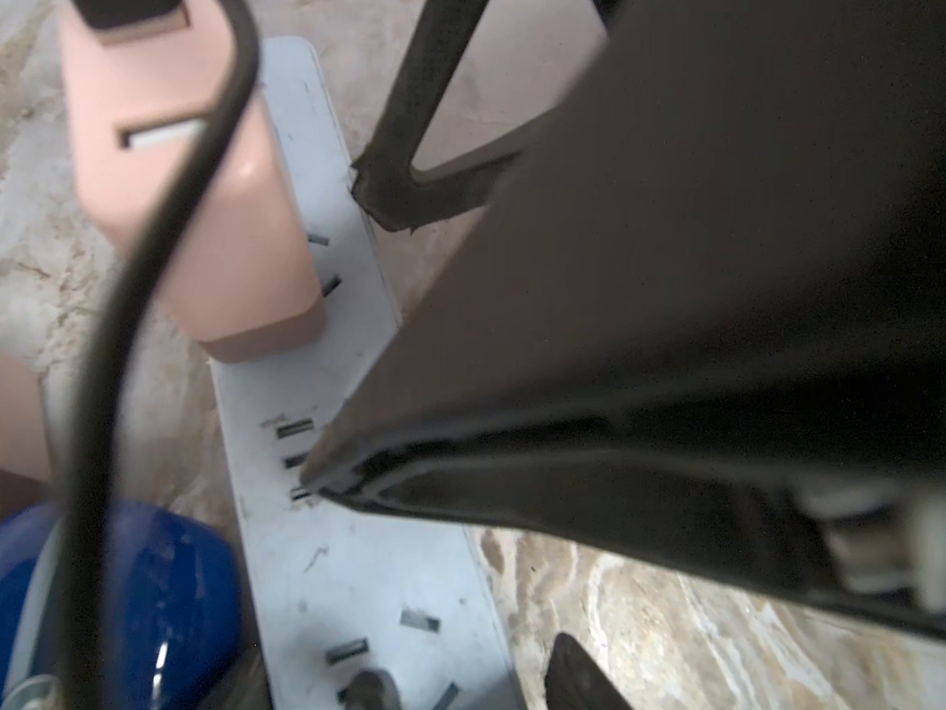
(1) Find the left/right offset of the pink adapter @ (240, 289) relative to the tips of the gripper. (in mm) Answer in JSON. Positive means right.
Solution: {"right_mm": -30}
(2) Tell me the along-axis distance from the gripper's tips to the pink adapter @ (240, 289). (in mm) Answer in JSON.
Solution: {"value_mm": 17}
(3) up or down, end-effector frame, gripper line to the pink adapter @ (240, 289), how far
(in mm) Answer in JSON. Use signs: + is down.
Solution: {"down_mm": -67}
